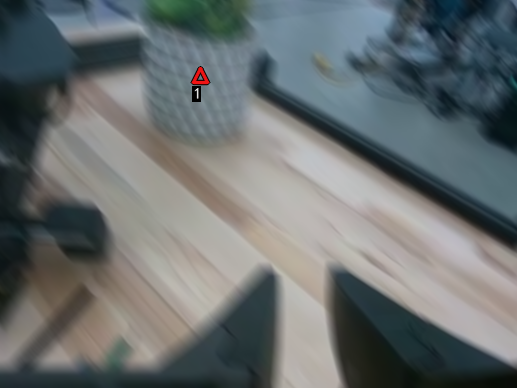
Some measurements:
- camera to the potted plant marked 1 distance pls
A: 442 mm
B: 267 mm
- A: 442 mm
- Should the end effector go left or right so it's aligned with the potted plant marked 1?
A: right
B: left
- B: left
